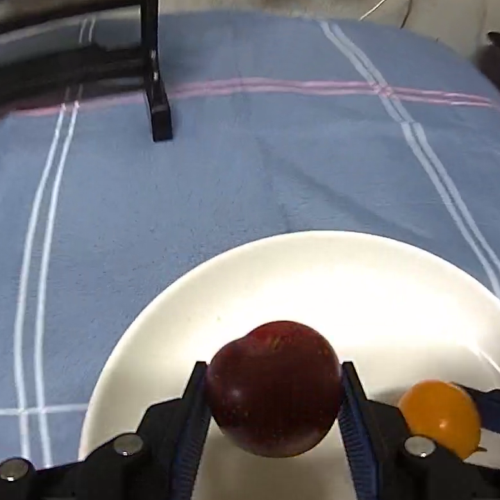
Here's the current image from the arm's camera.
[INFO] the red fruit at (x=274, y=388)_width (metres): 0.038
[INFO] Euclidean the red fruit at (x=274, y=388)–the small orange fruit at (x=438, y=411) (metres): 0.082
[INFO] which farther the small orange fruit at (x=438, y=411) or the red fruit at (x=274, y=388): small orange fruit
